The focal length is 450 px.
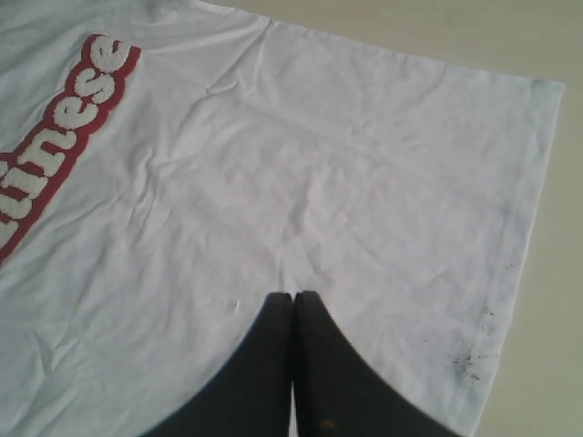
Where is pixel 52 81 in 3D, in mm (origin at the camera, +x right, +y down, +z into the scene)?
(-253, -127, 482)

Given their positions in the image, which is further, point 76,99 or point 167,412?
point 76,99

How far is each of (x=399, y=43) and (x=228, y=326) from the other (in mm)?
316

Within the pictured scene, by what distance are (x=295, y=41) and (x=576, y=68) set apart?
266 millimetres

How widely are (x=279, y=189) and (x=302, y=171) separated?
0.090ft

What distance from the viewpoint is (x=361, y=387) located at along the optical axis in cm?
7.4

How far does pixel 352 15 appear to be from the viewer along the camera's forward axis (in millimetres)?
473

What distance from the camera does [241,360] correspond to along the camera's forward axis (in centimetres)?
8.2

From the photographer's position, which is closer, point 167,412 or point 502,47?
point 167,412

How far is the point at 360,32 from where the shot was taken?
0.46 metres

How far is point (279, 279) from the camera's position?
1.213ft

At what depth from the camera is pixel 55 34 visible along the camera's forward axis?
0.51m

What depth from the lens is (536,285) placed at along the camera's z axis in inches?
13.58

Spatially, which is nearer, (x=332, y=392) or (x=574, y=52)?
(x=332, y=392)

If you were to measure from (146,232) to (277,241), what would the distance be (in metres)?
0.12

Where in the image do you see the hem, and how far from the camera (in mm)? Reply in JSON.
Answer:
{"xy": [524, 213], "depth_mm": 366}

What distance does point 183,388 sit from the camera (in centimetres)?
34.8

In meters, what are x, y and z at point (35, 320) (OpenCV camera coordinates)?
(-0.214, 0.100, 0.381)
